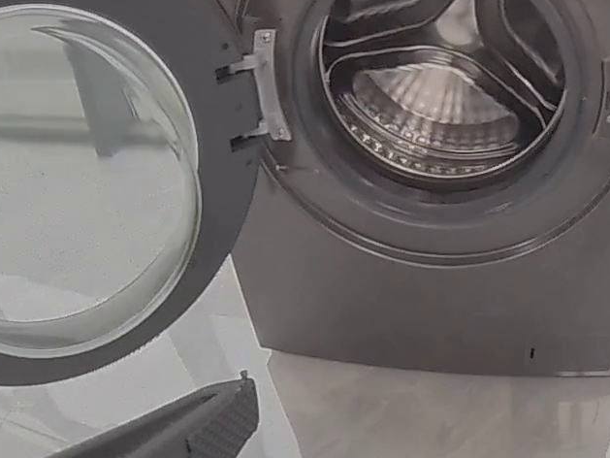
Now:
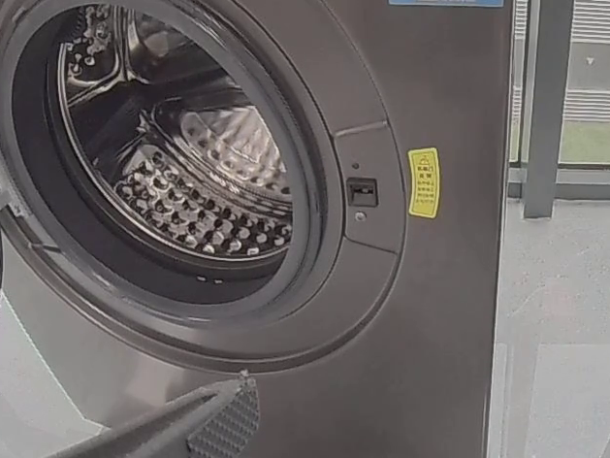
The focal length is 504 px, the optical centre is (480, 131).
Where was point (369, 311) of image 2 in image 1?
[597, 196]
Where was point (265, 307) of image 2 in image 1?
[506, 202]
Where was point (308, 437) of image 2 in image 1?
[507, 325]
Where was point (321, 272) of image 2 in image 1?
[570, 164]
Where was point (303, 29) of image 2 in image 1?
out of view
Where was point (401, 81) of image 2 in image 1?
out of view
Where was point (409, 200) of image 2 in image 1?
out of view
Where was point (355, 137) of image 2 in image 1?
out of view
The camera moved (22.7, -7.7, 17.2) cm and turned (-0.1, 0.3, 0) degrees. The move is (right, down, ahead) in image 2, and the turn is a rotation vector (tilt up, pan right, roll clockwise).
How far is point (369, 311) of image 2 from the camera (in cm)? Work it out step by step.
Same point in image 1: (597, 196)
Lens distortion: too large to triangulate
Depth ≈ 40.7 cm
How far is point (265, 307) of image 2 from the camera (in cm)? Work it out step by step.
Same point in image 1: (506, 202)
Lens distortion: too large to triangulate
Depth ≈ 41.1 cm
